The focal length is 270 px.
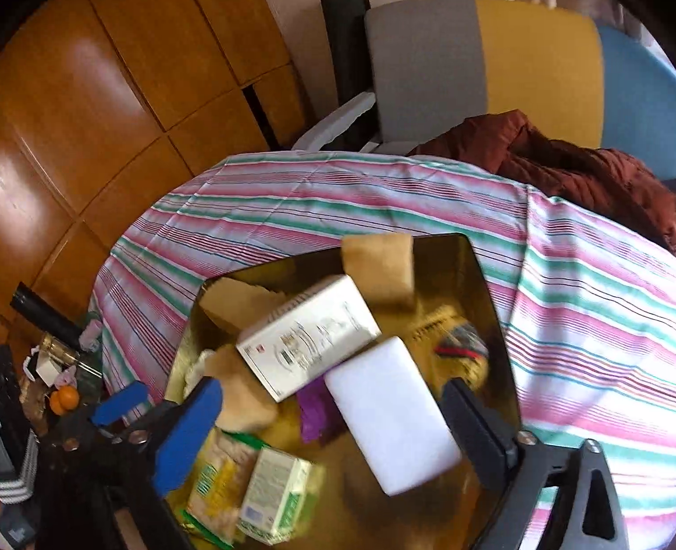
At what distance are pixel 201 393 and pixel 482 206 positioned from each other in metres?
0.344

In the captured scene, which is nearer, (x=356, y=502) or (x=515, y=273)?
(x=356, y=502)

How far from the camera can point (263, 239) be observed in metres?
0.384

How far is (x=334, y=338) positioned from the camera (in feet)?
0.645

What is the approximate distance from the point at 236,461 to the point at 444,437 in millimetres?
160

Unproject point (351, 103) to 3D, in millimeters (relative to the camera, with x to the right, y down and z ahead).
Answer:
(46, -555, 762)

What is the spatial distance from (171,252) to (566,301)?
0.614 metres

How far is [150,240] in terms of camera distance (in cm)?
54.5

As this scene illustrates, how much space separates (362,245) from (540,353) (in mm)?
186

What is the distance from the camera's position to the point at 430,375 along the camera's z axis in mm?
164

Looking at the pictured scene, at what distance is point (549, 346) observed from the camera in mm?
185

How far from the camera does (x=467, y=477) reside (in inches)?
5.60

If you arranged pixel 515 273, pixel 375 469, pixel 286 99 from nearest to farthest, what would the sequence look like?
pixel 375 469, pixel 515 273, pixel 286 99

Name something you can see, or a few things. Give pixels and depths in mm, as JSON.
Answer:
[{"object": "small green-and-white carton", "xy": [274, 495], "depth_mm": 137}, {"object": "tray", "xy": [488, 300], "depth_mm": 174}, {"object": "cream box", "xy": [309, 335], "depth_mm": 192}, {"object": "white block", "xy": [391, 415], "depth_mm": 154}]

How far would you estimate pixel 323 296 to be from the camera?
19.7cm

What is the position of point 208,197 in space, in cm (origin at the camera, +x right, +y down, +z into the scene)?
(-29.5, -18.4, 56.6)

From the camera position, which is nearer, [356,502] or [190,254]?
[356,502]

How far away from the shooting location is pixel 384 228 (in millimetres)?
324
